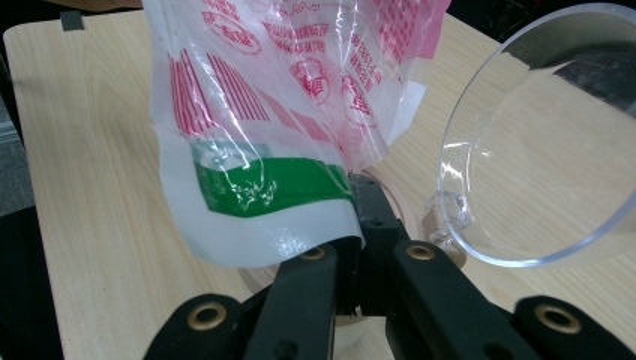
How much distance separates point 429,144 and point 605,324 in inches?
7.34

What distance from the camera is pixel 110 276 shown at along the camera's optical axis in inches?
7.99

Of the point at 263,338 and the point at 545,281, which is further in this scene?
the point at 545,281

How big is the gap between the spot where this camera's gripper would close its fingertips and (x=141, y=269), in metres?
0.163

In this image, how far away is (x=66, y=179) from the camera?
245mm

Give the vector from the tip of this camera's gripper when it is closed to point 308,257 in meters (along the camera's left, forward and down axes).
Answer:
(0.011, -0.038, 0.009)

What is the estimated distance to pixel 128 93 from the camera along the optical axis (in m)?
0.315

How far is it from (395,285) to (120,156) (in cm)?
26.4

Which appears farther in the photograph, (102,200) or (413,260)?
(102,200)

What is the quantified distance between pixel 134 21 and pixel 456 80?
0.410 meters

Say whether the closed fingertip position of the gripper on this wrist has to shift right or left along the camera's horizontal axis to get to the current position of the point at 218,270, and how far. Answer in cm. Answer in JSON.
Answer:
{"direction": "left", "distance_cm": 7.4}

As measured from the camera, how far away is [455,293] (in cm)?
6.1

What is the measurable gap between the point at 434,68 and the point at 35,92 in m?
0.435

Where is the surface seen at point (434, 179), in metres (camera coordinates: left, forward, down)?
(-0.105, 0.290, -0.001)

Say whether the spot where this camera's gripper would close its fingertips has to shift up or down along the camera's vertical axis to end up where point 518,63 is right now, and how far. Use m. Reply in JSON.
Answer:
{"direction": "up", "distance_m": 0.051}

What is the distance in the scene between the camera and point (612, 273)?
248 millimetres

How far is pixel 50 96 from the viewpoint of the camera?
300 mm

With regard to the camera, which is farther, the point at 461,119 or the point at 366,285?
the point at 461,119

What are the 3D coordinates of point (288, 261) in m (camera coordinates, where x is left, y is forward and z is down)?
(0.006, 0.073, 0.018)

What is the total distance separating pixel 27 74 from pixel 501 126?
410 mm

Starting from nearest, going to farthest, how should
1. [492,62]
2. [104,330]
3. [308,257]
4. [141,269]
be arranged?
[308,257]
[492,62]
[104,330]
[141,269]

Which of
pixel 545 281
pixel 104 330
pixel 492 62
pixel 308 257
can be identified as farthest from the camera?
pixel 545 281

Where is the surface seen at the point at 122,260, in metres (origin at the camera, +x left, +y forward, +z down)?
(0.127, 0.211, 0.052)

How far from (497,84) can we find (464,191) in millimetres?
45

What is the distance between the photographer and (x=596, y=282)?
0.241 m

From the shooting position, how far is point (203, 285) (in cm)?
20.5

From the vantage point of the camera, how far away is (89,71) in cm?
33.0
